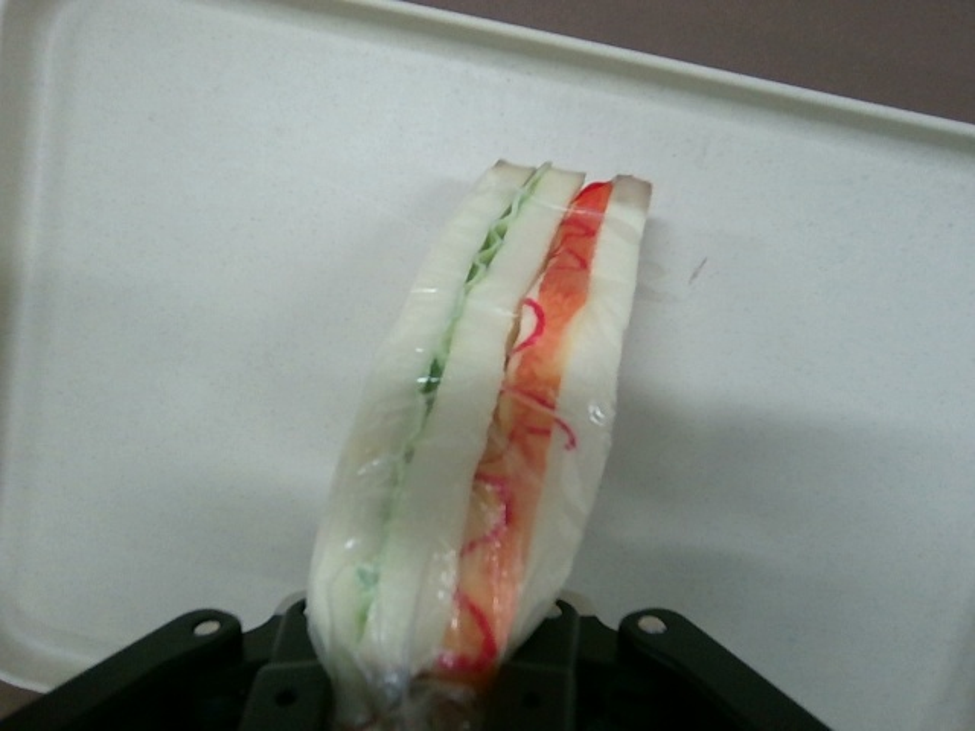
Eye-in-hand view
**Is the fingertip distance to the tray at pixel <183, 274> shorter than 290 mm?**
yep

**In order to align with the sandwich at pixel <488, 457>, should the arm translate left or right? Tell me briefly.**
Relative to the end effector, the sandwich at pixel <488, 457> falls on the right.

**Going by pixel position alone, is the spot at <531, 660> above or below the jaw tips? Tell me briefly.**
The spot at <531, 660> appears below the jaw tips in the 2D image.

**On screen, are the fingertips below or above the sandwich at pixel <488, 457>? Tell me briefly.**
In the picture, the fingertips are below the sandwich at pixel <488, 457>.

